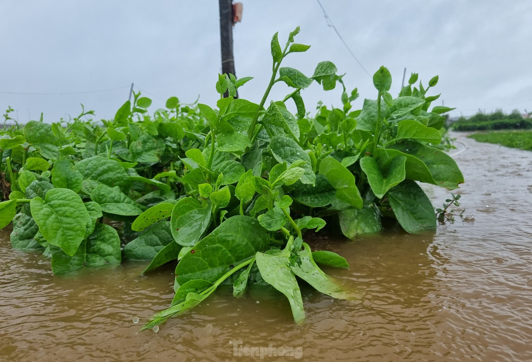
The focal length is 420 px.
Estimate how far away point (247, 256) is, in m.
0.563
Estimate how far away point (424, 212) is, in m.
0.798
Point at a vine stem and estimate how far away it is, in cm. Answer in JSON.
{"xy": [266, 93], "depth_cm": 65.8}
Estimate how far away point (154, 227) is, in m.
0.666
